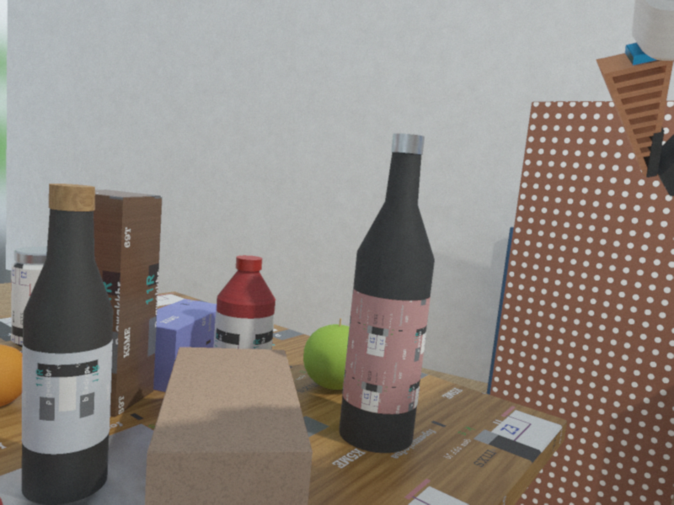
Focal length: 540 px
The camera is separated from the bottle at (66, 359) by 0.38 meters.
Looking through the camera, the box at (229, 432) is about 0.38 meters away.
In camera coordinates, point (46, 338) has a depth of 0.37 meters.
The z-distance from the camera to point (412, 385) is 0.51 meters.
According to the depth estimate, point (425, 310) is 0.51 meters from the camera.
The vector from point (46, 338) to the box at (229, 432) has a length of 0.14 meters.
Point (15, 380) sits 0.52 meters from the camera.
